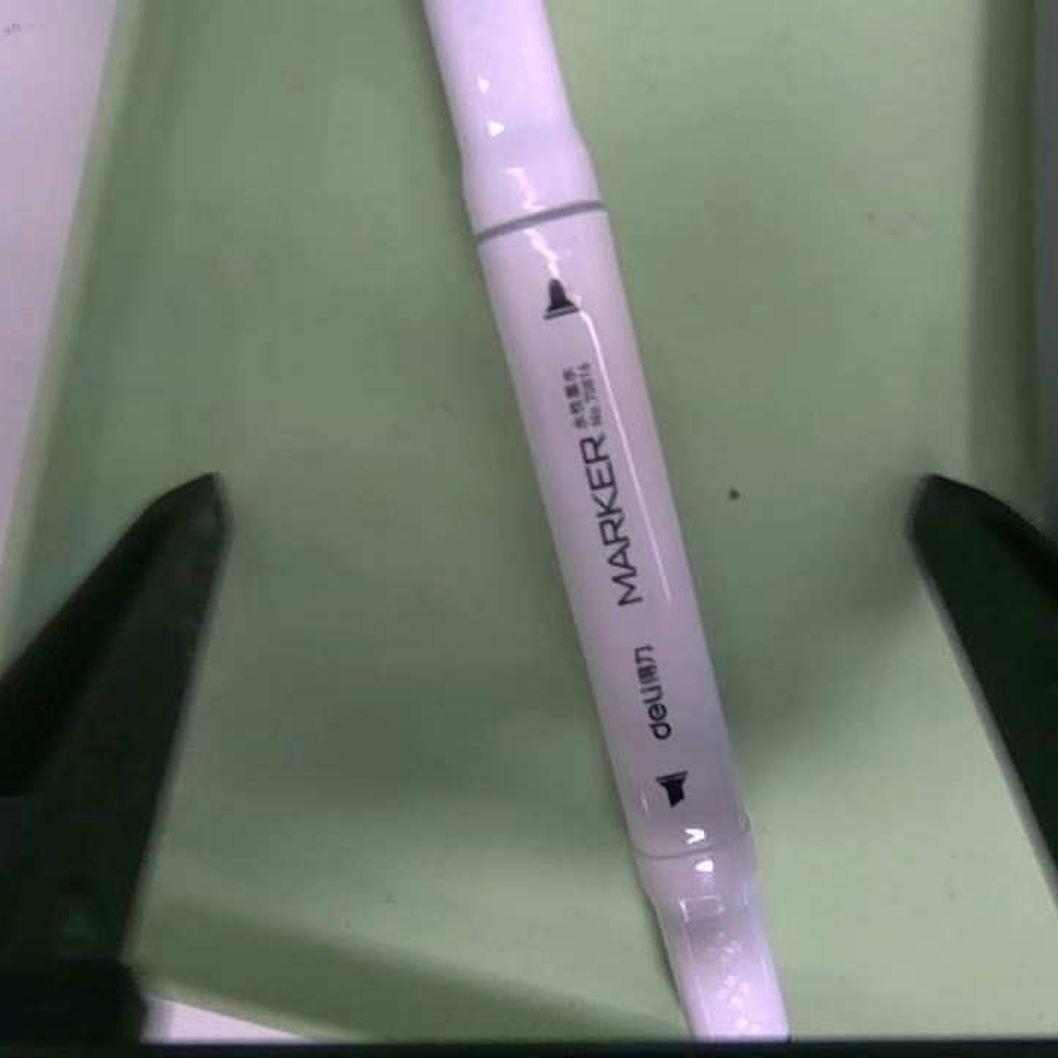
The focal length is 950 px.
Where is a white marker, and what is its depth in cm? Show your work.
Position in the image: (547, 254)
Edges: (552, 531), (672, 501)
Size in the image = sqrt((672 - 552)**2 + (531 - 501)**2) = 124 px
Real size ~ 1.5 cm
Distance = focal length * real size / size in the image = 950 * 1.5 / 124 = 11.5 cm
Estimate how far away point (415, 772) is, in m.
0.14
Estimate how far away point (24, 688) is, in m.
0.08
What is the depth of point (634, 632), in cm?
11.9
